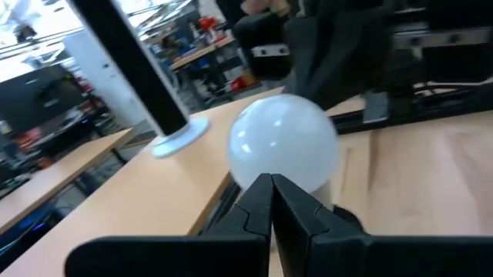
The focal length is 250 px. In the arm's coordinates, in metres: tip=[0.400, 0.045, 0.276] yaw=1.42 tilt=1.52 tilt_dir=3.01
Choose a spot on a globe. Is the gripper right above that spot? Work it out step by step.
Globe: at (283, 150)
Spot straight below the gripper: below the image
Gap right in the image ~ 0.009 m
Gap up in the image ~ 0.013 m
Image right, in the arm's axes = (cos(yaw), sin(yaw)) = (cos(1.42), sin(1.42)) = (0.150, 0.989)
Image up, in the arm's axes = (-sin(yaw), cos(yaw)) = (-0.989, 0.150)
Move = gap right * image right + gap up * image up = 0.009 * (0.150, 0.989) + 0.013 * (-0.989, 0.150) = (-0.012, 0.011) m
Target = tip + move = (0.400, 0.045) + (-0.012, 0.011) = (0.388, 0.056) m
Length of the move = sqrt((-0.012)**2 + 0.011**2) = 0.016 m
Lined up (within 0.02 m)? 0.016 < 0.02, so yes
